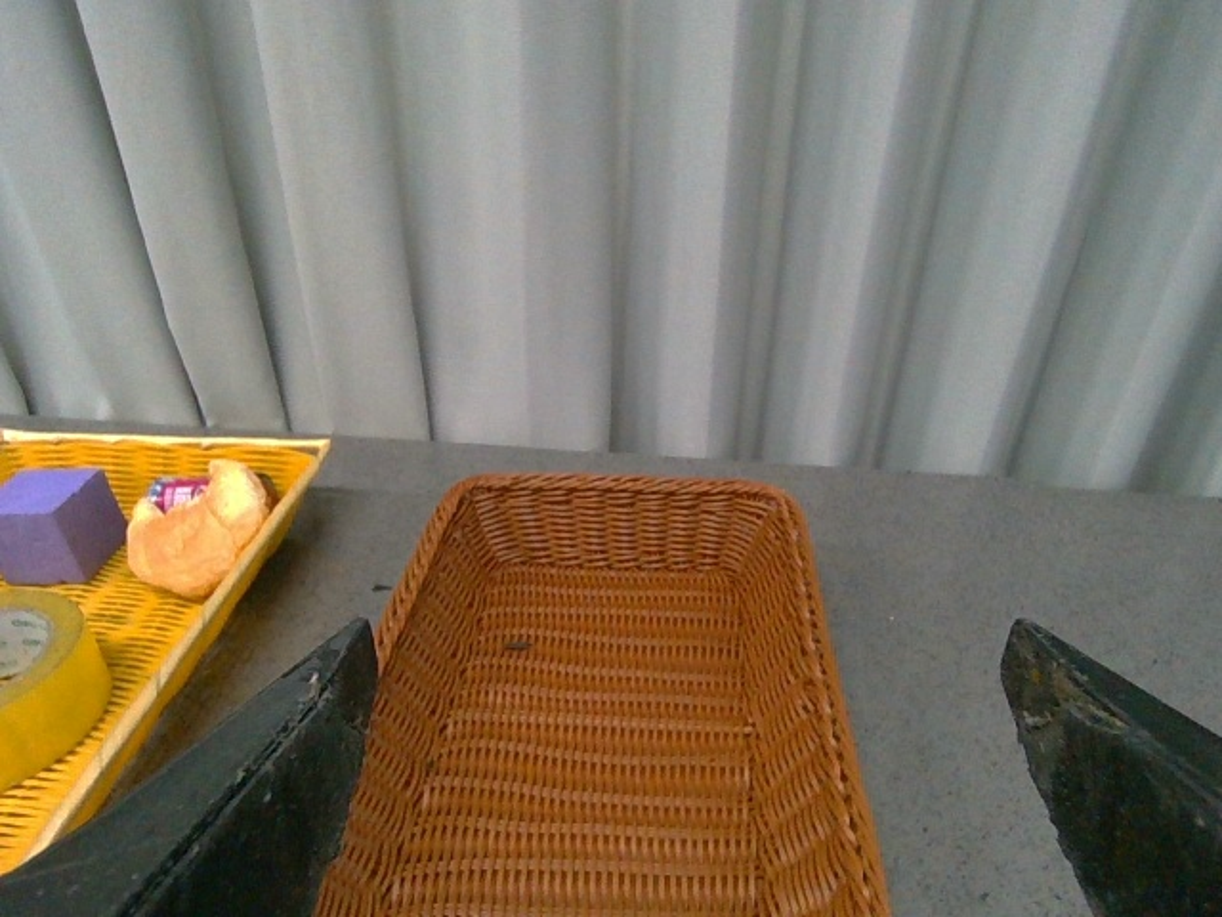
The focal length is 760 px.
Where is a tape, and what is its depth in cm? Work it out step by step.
Location: (52, 667)
Edges: (55, 595), (55, 761)
Size in pixels = 761 - 595 = 166 px
Real size: about 9.2 cm
Depth = focal length * real size / size in pixels = 760 * 9.2 / 166 = 42.1 cm
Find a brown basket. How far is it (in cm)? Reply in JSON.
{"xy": [608, 730], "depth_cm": 41.6}
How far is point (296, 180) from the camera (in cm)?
58.3
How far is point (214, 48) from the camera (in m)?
0.579
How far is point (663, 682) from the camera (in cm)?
44.7
